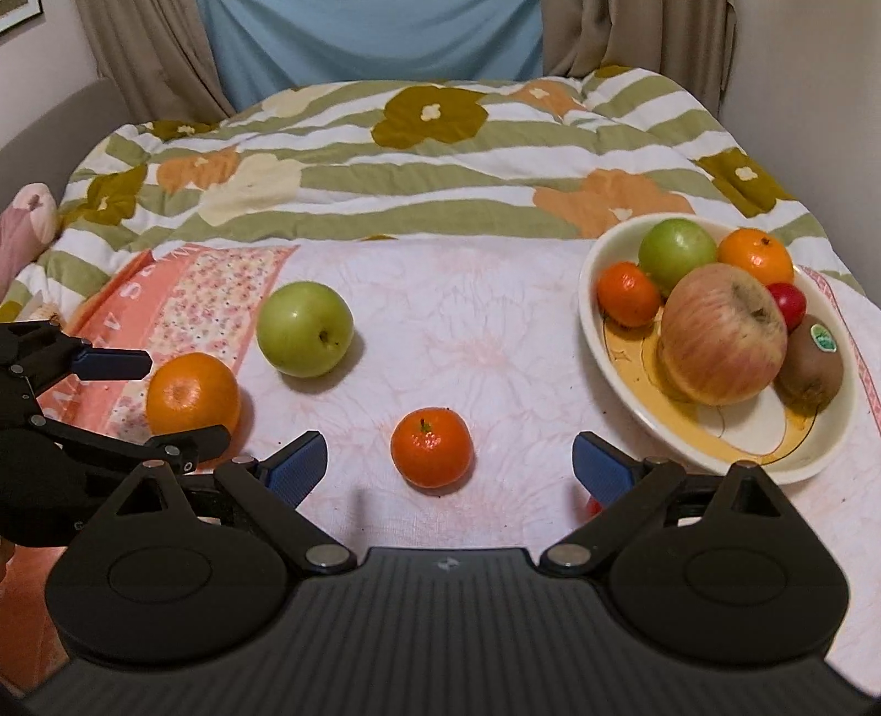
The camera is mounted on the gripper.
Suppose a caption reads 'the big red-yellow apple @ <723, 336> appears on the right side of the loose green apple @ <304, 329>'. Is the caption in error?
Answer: no
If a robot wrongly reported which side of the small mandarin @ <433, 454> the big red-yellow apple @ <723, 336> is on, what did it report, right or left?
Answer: left
